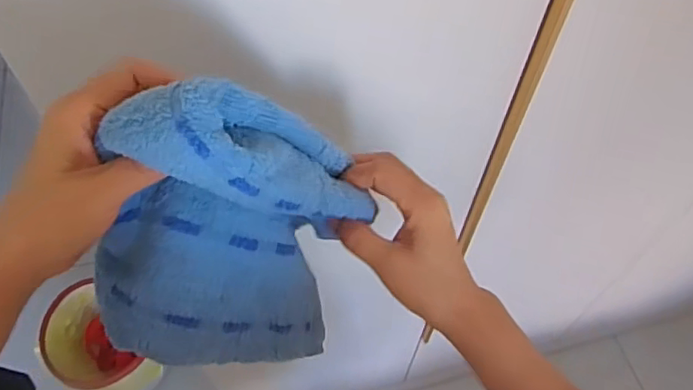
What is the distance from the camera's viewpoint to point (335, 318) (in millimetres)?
1367

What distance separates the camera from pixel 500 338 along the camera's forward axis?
1.247 ft

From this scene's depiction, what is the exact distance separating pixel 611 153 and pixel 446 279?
0.991m

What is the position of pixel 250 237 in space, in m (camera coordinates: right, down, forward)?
(-0.053, 0.024, 0.325)

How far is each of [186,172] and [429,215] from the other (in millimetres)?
164

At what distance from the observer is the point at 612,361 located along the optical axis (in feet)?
4.905

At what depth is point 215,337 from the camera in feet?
1.124

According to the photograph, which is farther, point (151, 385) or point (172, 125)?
point (151, 385)

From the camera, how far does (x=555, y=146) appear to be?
128.8 centimetres

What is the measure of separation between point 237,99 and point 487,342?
225 mm

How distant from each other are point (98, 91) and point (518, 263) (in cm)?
132.3

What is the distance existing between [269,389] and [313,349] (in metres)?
0.991

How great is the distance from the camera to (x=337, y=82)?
0.501m

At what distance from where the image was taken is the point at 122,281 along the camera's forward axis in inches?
12.96

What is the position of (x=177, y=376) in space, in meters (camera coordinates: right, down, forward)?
(-0.375, 0.404, 1.304)

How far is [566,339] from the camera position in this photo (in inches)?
55.24

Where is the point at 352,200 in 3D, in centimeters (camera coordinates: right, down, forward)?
(0.4, 0.4, 36.5)

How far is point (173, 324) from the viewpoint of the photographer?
323 millimetres

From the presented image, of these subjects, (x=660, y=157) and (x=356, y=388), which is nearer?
(x=660, y=157)

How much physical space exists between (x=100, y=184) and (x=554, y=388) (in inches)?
11.68

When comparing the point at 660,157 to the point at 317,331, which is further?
the point at 660,157

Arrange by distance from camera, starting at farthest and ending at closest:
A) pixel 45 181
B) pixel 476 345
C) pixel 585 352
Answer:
pixel 585 352 > pixel 476 345 > pixel 45 181

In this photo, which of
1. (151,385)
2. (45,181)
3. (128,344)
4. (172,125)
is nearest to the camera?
(172,125)
